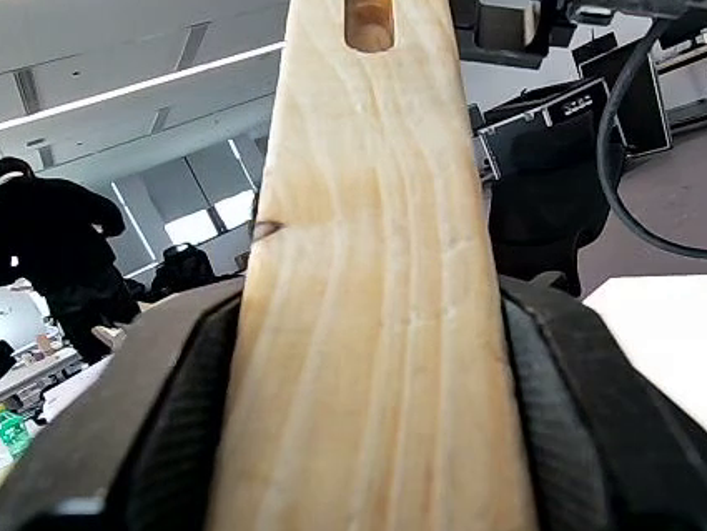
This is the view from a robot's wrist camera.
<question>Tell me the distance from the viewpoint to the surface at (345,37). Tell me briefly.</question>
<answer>The depth of the surface at (345,37) is 10.8 cm.</answer>
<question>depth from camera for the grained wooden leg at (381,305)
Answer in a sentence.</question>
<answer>From where the picture was taken, the grained wooden leg at (381,305) is about 7.6 cm away.</answer>
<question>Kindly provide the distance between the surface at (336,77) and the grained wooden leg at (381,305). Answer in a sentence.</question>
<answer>The distance separating the surface at (336,77) and the grained wooden leg at (381,305) is roughly 5.1 cm.</answer>
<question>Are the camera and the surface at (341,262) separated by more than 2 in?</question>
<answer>yes</answer>
